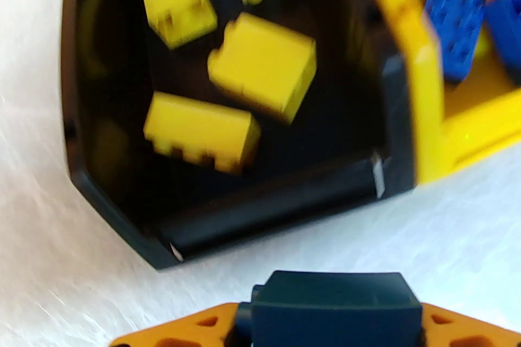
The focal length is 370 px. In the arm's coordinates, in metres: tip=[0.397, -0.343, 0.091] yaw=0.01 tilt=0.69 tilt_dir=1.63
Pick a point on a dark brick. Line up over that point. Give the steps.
Dark brick: at (336, 325)
Spot straight below the gripper: (296, 302)
Error right in the picture ~ 0.009 m
Error up in the picture ~ -0.001 m
Picture right, in the arm's axes = (cos(yaw), sin(yaw)) = (cos(0.01), sin(0.01)) = (1.000, 0.010)
Picture up, in the arm's axes = (-sin(yaw), cos(yaw)) = (-0.010, 1.000)
Move = error right * picture right + error up * picture up = 0.009 * (1.000, 0.010) + (-0.001) * (-0.010, 1.000) = (0.009, -0.001) m
Target = tip + move = (0.397, -0.343) + (0.009, -0.001) = (0.406, -0.344) m
Length of the move = sqrt(0.009**2 + (-0.001)**2) = 0.009 m
Lined up before moving (within 0.02 m)? 0.009 < 0.02, so yes
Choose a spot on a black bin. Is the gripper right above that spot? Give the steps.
Black bin: at (274, 209)
Spot straight below the gripper: (296, 302)
Error right in the picture ~ -0.011 m
Error up in the picture ~ 0.026 m
Picture right, in the arm's axes = (cos(yaw), sin(yaw)) = (cos(0.01), sin(0.01)) = (1.000, 0.010)
Picture up, in the arm's axes = (-sin(yaw), cos(yaw)) = (-0.010, 1.000)
Move = error right * picture right + error up * picture up = -0.011 * (1.000, 0.010) + 0.026 * (-0.010, 1.000) = (-0.011, 0.026) m
Target = tip + move = (0.397, -0.343) + (-0.011, 0.026) = (0.386, -0.317) m
Length of the move = sqrt((-0.011)**2 + 0.026**2) = 0.028 m
Lined up (within 0.02 m)? 0.028 >= 0.02, so no
